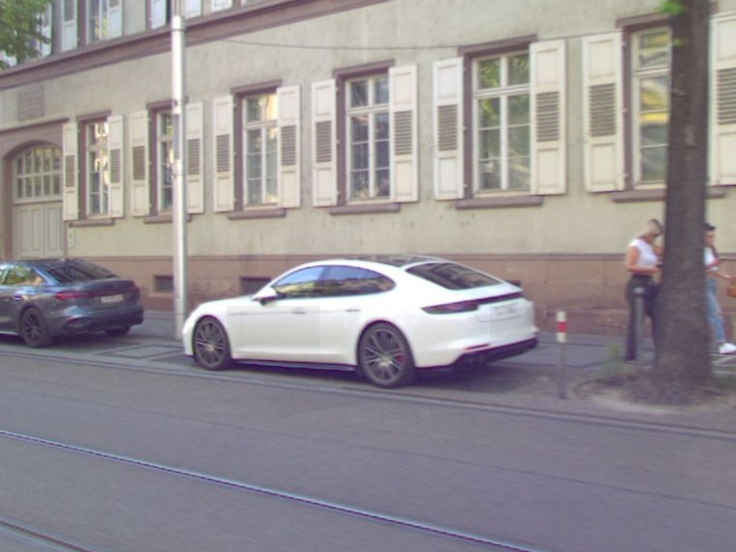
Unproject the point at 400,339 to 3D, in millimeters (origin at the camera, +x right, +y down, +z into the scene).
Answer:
(343, 660, 10459)

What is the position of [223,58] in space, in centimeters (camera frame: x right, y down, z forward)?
(-305, -445, 1998)

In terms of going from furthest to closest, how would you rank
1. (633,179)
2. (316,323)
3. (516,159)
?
(516,159) > (633,179) > (316,323)

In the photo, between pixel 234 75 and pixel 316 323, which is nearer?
pixel 316 323

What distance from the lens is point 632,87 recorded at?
14.4 metres

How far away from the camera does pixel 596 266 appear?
48.1ft

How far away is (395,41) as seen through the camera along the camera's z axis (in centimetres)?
1704

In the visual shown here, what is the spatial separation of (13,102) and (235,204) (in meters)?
9.21

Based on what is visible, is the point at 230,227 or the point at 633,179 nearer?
the point at 633,179

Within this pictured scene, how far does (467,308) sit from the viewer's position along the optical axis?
406 inches

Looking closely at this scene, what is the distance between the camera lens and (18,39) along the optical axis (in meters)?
25.4

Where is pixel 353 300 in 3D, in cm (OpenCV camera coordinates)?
(-17, 27, 1098)

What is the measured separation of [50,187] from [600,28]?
51.8 ft

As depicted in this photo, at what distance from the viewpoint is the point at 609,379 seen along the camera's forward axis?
10.2 meters

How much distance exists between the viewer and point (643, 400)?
9439mm

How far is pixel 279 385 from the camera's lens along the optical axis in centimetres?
1128

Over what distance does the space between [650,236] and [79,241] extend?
15.8 metres

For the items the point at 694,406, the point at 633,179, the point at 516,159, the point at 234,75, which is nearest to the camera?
the point at 694,406

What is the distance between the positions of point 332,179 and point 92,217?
27.6 ft

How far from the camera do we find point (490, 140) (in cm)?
1671

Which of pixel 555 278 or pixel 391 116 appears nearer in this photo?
pixel 555 278

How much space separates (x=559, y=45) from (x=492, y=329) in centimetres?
636

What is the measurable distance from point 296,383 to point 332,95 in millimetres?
8017
